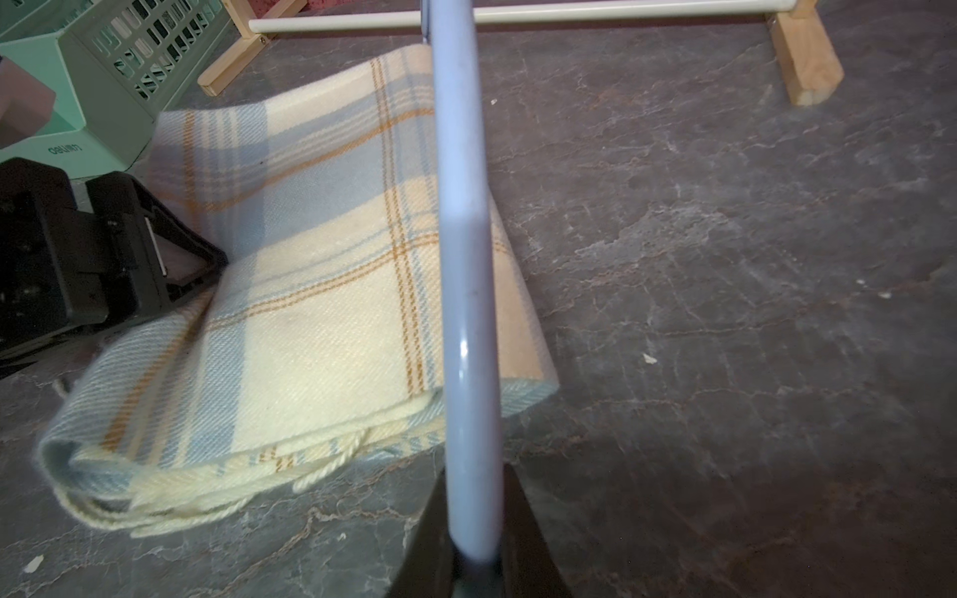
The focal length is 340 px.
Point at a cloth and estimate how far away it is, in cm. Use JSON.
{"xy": [274, 382], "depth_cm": 15.6}
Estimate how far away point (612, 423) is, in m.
0.164
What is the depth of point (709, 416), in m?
0.160
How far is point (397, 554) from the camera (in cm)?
15.0
